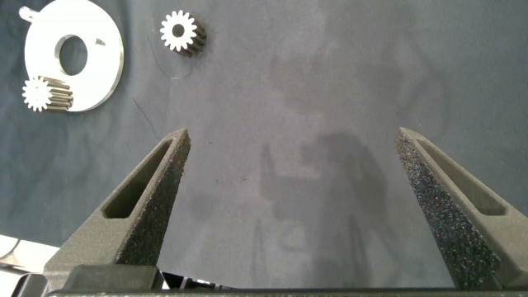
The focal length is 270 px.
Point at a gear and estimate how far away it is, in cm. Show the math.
Location: (184, 36)
Endpoints: (169, 48), (195, 21)
Size in pixels = sqrt((195 - 169)^2 + (48 - 21)^2) = 37 px
Physical size: about 4.0 cm
Depth = focal length * physical size / size in pixels = 270 * 4.0 / 37 = 29.2 cm
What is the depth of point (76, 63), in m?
0.336
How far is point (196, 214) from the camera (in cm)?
31.6
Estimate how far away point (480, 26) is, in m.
0.248
